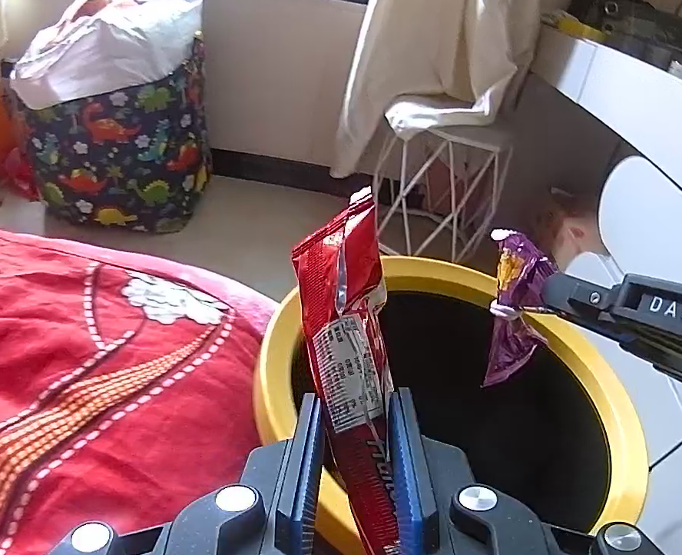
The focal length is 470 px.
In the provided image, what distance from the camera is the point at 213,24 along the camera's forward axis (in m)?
1.227

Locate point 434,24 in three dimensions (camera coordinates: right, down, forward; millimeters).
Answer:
(240, -664, 1099)

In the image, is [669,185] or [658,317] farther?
[669,185]

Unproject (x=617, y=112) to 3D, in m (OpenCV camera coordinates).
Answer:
(0.494, -0.302, 0.708)

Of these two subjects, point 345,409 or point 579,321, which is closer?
point 345,409

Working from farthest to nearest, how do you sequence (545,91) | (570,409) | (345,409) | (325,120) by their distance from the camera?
(325,120) > (545,91) > (570,409) > (345,409)

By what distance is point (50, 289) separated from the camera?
0.293 meters

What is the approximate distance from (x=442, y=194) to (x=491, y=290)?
3.534 ft

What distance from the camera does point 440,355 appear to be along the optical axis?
1.308 ft

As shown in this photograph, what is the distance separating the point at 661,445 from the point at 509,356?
0.370m

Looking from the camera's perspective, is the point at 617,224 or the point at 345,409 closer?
the point at 345,409

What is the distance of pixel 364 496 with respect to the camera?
10.3 cm

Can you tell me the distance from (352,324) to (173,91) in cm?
109.9

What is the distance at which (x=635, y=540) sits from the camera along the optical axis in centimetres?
5.9

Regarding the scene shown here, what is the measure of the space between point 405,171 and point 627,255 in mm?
656

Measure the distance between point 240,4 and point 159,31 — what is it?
1.198 ft

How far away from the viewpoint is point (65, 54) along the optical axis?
2.754ft

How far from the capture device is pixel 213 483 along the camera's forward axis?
0.751ft

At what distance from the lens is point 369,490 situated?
103 millimetres

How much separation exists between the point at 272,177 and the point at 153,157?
20.05 inches

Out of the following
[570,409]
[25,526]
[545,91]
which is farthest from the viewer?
[545,91]

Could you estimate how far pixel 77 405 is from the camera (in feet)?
0.763

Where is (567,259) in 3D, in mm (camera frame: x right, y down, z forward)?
(528, -46, 1018)
